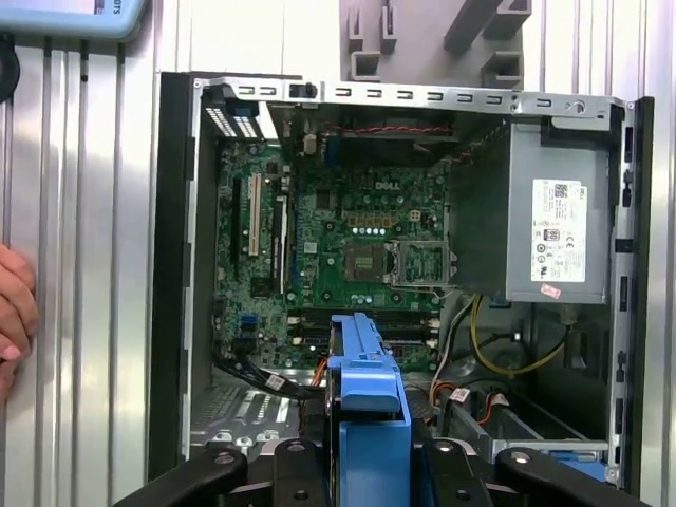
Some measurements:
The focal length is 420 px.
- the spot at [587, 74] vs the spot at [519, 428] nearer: the spot at [519, 428]
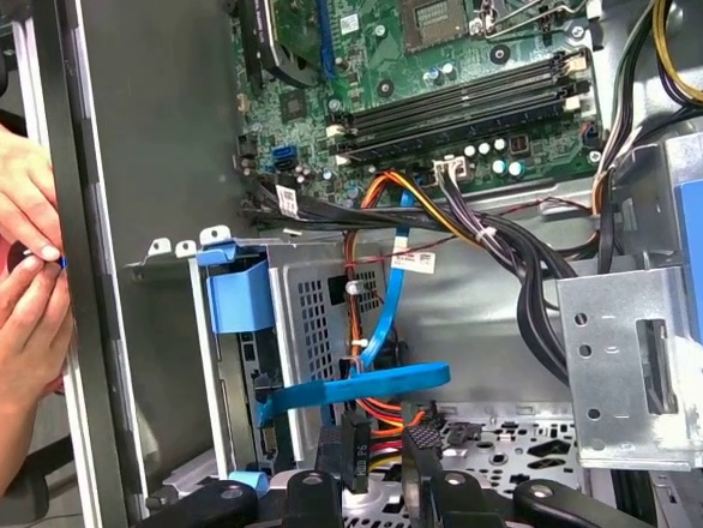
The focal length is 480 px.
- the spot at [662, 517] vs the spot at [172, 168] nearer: the spot at [662, 517]
